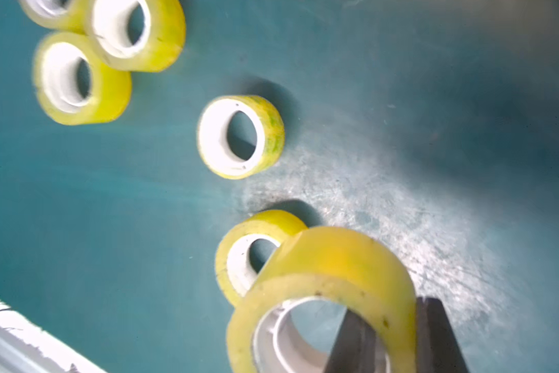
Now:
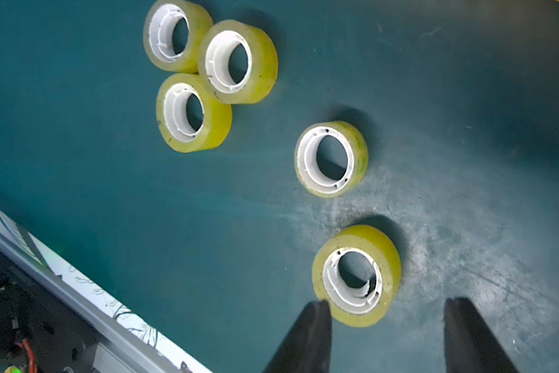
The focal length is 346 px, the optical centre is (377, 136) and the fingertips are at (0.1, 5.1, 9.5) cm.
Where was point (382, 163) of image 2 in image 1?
[299, 143]
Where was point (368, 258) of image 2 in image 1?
[278, 245]
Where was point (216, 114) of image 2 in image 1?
[108, 82]
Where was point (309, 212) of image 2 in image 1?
[218, 195]
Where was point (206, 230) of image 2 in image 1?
[99, 215]
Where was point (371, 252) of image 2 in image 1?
[281, 239]
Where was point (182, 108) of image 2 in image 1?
[69, 73]
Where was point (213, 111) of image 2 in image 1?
[104, 78]
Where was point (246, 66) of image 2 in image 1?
[143, 27]
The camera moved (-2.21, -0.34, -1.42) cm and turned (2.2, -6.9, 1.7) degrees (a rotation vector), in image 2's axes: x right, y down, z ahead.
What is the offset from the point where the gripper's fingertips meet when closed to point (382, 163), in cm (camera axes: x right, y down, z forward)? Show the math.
Same point in image 1: (299, 143)
Lens distortion: small
Without the rotation = (299, 143) rotated by (-2.2, 6.9, -1.7) degrees = (342, 158)
Disparity in x = 342 − 382 = -40 px
Pixels from centre = 342 − 377 = -35 px
Depth = (focal length × move right − pixels from centre × move ahead) ÷ disparity = (346 × (-2.21) − (-35) × (-1.42)) ÷ (-40) = (-764.66 − 49.7) ÷ (-40) = -814.36 ÷ (-40) = 20.4 cm
Right of the camera = (x − centre x) × depth ÷ focal length = (382 − 377) × 20.4 ÷ 346 = 0.3 cm
Down from the camera = (y − centre y) × depth ÷ focal length = (163 − 136) × 20.4 ÷ 346 = 1.6 cm
Offset = (right, down, depth) − fingertips = (0.3, 1.6, 20.4) − (0.1, 5.1, 9.5) = (0.2, -3.5, 10.9) cm
If I closed now, would that point be between the fingertips? no
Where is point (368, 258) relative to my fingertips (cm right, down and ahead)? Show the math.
Same point in image 1: (278, 245)
Lens distortion: small
Without the rotation = (278, 245) rotated by (-2.2, 6.9, -1.7) degrees = (324, 259)
Disparity in x = 324 − 368 = -44 px
Pixels from centre = 324 − 377 = -53 px
Depth = (focal length × move right − pixels from centre × move ahead) ÷ disparity = (346 × (-2.21) − (-53) × (-1.42)) ÷ (-44) = (-764.66 − 75.26) ÷ (-44) = -839.92 ÷ (-44) = 19.1 cm
Right of the camera ≈ -0.4 cm
Down from the camera ≈ 6.3 cm
Offset = (right, down, depth) − fingertips = (-0.4, 6.3, 19.1) − (0.1, 5.1, 9.5) = (-0.5, 1.2, 9.6) cm
If I closed now, would that point be between the fingertips? no
